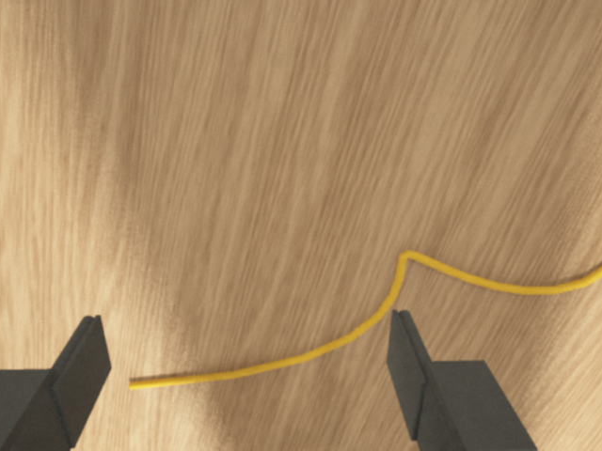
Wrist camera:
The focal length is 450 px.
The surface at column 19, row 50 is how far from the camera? 0.177m.
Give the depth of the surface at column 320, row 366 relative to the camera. 0.246m.
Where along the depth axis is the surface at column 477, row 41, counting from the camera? 0.178m.
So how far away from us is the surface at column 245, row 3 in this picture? 0.171m.
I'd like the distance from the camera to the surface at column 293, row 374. 0.249m.
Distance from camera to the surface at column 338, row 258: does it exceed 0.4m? Nope.
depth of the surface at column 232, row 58 0.179m.
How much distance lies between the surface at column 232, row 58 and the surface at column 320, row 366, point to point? 0.162m.
